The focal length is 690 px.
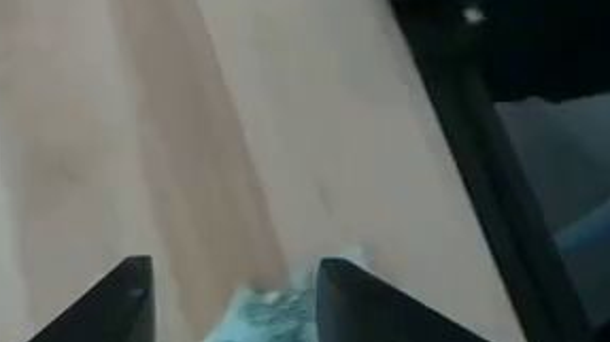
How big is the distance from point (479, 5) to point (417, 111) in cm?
3.8

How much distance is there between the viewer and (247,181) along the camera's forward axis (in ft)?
0.716

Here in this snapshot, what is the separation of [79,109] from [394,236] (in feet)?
0.352

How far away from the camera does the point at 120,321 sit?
78 mm

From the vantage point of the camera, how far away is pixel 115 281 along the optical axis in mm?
93

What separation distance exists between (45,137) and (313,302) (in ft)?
0.320

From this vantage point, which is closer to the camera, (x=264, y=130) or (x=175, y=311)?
(x=175, y=311)

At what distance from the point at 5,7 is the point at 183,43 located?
0.206ft

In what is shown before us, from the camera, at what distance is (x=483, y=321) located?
0.219 m

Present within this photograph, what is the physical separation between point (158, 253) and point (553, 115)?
14.1 cm

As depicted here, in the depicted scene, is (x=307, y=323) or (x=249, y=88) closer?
(x=307, y=323)

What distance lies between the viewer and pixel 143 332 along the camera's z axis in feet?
0.271

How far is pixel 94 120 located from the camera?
0.703ft

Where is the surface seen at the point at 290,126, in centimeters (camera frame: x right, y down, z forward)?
(-0.6, -1.5, 22.8)

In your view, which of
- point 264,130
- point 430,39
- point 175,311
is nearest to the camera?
point 175,311

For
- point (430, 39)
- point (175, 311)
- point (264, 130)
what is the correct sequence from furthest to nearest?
point (430, 39), point (264, 130), point (175, 311)

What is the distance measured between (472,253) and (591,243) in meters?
0.041

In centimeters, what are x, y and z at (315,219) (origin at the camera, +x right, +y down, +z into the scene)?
(0.2, 1.5, 21.9)

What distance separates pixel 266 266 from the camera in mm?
210

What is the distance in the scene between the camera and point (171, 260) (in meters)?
0.204

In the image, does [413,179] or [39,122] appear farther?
[413,179]

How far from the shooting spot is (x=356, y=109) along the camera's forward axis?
235 mm

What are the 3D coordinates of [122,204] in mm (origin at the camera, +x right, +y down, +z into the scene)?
(-57, 11, 207)
